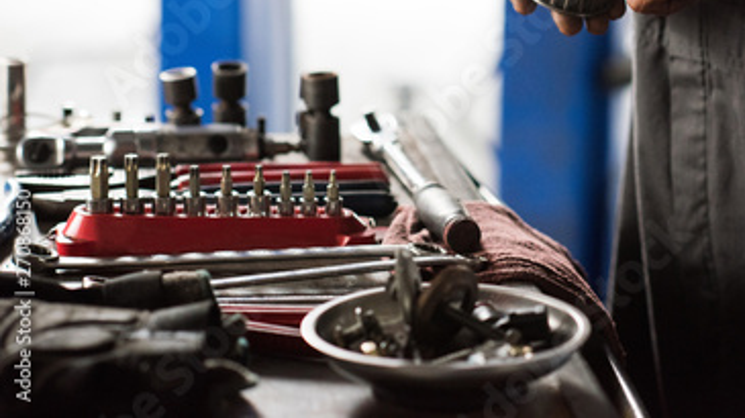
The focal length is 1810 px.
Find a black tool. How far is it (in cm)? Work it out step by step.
Position in the image: (421, 186)
Edge pixels: (366, 115), (474, 249)
Size in pixels = √((474 - 366)² + (249 - 115)²) = 172 px
Physical size ≈ 10.4 cm
Depth = focal length × physical size / size in pixels = 1810 × 10.4 / 172 = 109.4 cm
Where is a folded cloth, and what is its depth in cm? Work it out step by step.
Position in the image: (519, 259)
Edge pixels: (401, 206), (615, 327)
Size in pixels = √((615 - 401)² + (327 - 206)²) = 246 px
Physical size ≈ 14.2 cm
Depth = focal length × physical size / size in pixels = 1810 × 14.2 / 246 = 104.5 cm
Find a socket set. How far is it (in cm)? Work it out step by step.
Position in the image: (215, 211)
Edge pixels: (56, 231), (382, 178)
Size in pixels = √((382 - 56)² + (231 - 178)²) = 330 px
Physical size ≈ 19.6 cm
Depth = focal length × physical size / size in pixels = 1810 × 19.6 / 330 = 107.5 cm
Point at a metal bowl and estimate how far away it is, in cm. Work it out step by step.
Position in the image: (445, 372)
Edge pixels: (313, 347), (582, 343)
Size in pixels = √((582 - 313)² + (347 - 343)²) = 269 px
Physical size ≈ 12.7 cm
Depth = focal length × physical size / size in pixels = 1810 × 12.7 / 269 = 85.5 cm
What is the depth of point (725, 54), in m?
1.228
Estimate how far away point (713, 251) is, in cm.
125.9
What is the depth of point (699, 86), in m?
1.254
